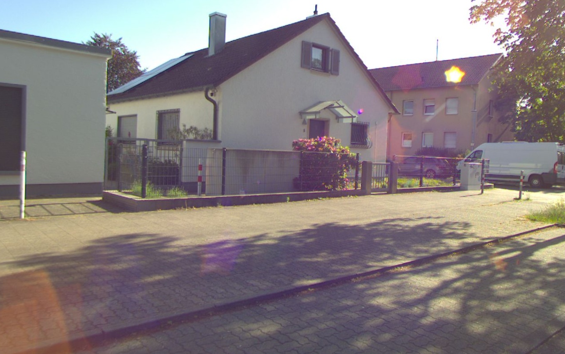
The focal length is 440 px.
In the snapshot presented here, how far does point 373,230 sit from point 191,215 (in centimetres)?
347

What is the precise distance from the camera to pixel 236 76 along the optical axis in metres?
13.6

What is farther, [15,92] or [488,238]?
[15,92]

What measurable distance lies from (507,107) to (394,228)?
119 ft

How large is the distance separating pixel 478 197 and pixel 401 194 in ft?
8.42

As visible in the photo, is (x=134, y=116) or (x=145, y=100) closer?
(x=145, y=100)

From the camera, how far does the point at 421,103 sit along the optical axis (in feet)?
126

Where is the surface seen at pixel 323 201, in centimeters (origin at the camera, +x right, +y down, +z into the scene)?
(107, 60, 1149)

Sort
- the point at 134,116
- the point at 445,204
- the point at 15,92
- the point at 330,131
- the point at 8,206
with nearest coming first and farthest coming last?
the point at 8,206 < the point at 15,92 < the point at 445,204 < the point at 330,131 < the point at 134,116

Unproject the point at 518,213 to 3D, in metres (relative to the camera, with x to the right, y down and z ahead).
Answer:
(5.79, 0.85, 10.98)

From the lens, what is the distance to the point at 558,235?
8579 mm

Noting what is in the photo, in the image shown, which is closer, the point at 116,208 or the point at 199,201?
the point at 116,208

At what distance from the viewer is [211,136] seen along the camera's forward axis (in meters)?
13.7

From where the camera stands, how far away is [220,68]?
1469cm

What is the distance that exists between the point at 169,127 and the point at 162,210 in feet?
18.0

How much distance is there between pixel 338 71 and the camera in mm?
16507

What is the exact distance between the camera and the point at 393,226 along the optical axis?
8.46 metres

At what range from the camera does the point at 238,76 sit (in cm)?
1365

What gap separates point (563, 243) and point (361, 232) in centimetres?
363

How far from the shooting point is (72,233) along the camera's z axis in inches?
258

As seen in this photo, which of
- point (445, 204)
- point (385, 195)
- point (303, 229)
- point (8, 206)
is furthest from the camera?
point (385, 195)

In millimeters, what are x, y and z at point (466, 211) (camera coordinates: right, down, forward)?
(4511, 810, 10966)

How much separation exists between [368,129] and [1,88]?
1291cm
